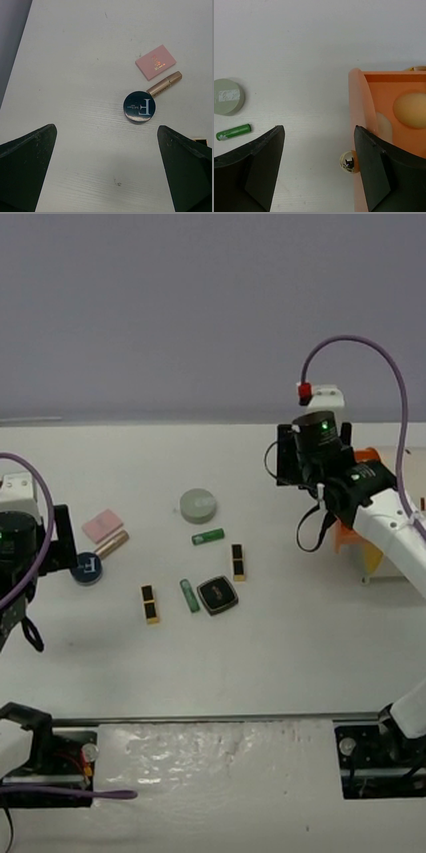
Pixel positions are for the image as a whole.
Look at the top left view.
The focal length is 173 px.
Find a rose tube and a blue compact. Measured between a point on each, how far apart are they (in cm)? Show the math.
Rose tube: pixel (164, 83), depth ~ 35.2 cm
Blue compact: pixel (139, 107), depth ~ 33.7 cm
Gap across the image ~ 7.2 cm
Depth gap = 35.2 - 33.7 = 1.5 cm
Straight-line distance = sqrt(gap across the image**2 + depth gap**2) = sqrt(7.2**2 + 1.5**2) = 7.4 cm
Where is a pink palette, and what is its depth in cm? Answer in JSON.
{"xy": [155, 62], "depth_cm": 37.2}
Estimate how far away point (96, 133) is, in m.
0.357
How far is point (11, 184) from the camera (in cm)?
8.5
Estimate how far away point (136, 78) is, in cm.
37.5
